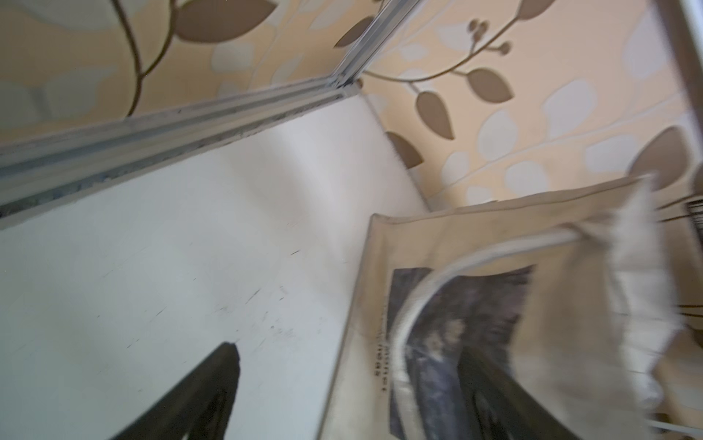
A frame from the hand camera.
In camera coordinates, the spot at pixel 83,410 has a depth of 0.167 m.
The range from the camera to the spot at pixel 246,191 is 0.289 m.
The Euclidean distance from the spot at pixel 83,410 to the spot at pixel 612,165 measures 0.689 m.
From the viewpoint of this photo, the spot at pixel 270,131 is 0.336 m away.
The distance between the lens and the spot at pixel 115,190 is 0.213 m.
